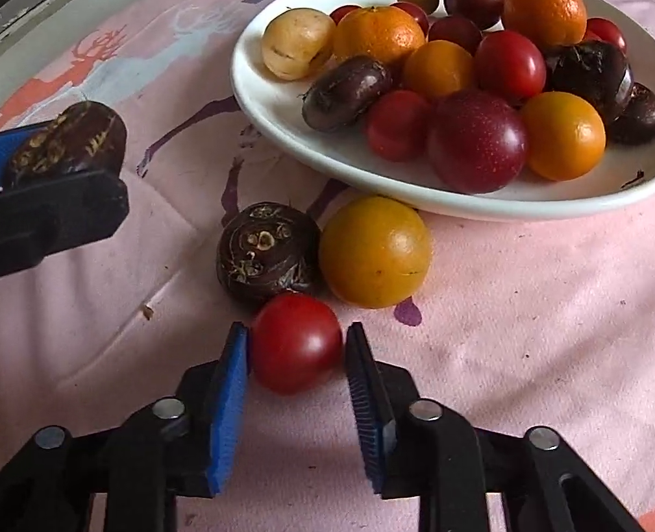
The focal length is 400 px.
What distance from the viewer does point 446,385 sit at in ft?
0.396

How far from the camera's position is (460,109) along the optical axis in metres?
0.127

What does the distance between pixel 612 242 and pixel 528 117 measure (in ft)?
0.209

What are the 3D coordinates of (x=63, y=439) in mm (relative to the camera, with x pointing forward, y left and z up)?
(65, 55, -38)

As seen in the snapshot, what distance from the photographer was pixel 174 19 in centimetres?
31.6

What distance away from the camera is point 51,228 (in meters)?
0.075

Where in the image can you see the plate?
(648,174)

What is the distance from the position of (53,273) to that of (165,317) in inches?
3.12

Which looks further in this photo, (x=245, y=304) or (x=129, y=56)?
(x=129, y=56)

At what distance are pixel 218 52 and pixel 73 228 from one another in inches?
9.42

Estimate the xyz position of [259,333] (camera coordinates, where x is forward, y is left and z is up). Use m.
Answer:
(0.117, 0.020, -0.020)

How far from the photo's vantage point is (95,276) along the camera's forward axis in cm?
16.5

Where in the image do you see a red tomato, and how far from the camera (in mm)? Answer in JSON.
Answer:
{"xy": [296, 342], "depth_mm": 113}

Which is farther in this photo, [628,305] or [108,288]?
[108,288]

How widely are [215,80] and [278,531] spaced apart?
0.256 meters

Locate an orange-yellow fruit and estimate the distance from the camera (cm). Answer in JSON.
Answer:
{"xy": [374, 252], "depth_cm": 11.8}

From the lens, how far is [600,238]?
138mm

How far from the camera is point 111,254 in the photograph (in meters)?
0.171

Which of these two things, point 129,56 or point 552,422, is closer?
point 552,422

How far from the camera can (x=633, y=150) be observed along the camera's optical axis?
140 mm
